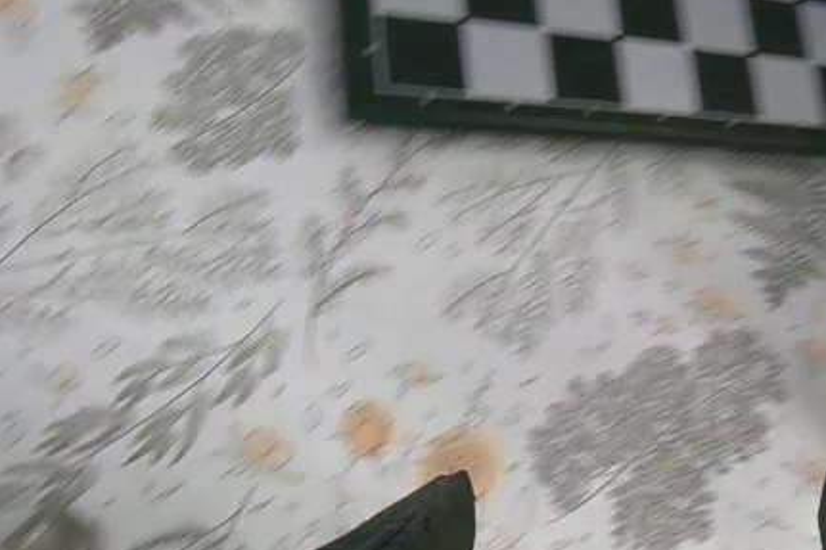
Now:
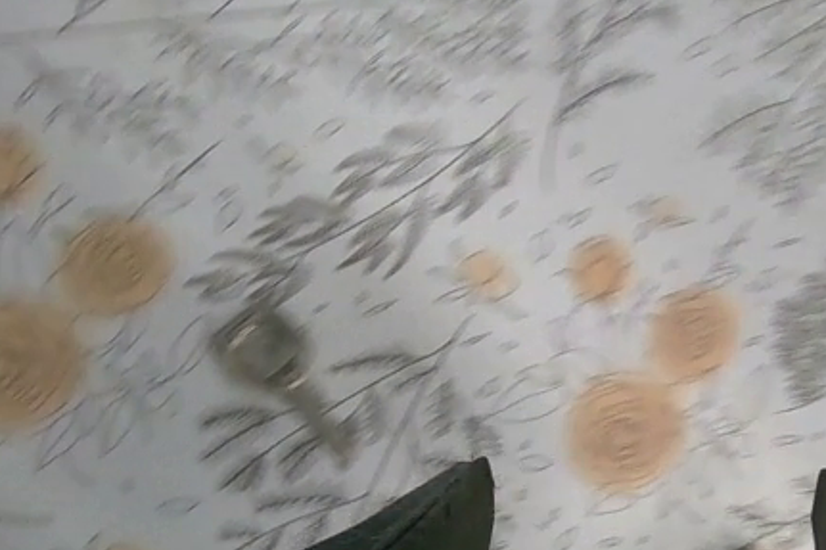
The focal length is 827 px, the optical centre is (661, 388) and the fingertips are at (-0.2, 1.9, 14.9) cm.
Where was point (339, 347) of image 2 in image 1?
[131, 533]
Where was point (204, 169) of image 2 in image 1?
out of view
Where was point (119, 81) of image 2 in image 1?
out of view
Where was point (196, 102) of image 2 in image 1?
out of view
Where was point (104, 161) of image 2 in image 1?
out of view
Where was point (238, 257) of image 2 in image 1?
[25, 469]
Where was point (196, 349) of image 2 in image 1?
out of view
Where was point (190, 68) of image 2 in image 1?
out of view
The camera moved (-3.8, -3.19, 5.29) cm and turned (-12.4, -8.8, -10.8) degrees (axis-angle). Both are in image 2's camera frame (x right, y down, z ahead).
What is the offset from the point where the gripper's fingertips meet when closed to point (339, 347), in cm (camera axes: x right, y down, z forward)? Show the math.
In image 1: (131, 533)
Lens distortion: small
Without the rotation = (131, 533) rotated by (12.4, 8.8, 10.8) degrees = (296, 267)
Parallax in y = 267 - 347 = -80 px
Pixels from centre = 267 - 388 = -121 px
Depth = (focal length × move down - pixels from centre × move ahead) / parallax = (827 × (-3.19) - (-121) × 5.29) / (-80) = (-2638.13 - (-640.09)) / (-80) = -1998.04 / (-80) = 25.0 cm
Right of the camera = (x - centre x) × depth / focal length = (339 - 661) × 25.0 / 827 = -9.7 cm
Down from the camera = (y - centre y) × depth / focal length = (347 - 388) × 25.0 / 827 = -1.2 cm
Offset = (right, down, depth) - fingertips = (-9.7, -1.2, 25.0) - (-0.2, 1.9, 14.9) = (-9.5, -3.1, 10.1) cm
Between the fingers? no
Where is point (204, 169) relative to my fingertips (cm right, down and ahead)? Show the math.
In image 1: out of view, so can't triangulate
Depth by eye ≈ 24.2 cm
Right of the camera ≈ -13.5 cm
Down from the camera ≈ -6.5 cm
Offset = (right, down, depth) - fingertips = (-13.5, -6.5, 24.2) - (-0.2, 1.9, 14.9) = (-13.3, -8.4, 9.3) cm
Between the fingers? no
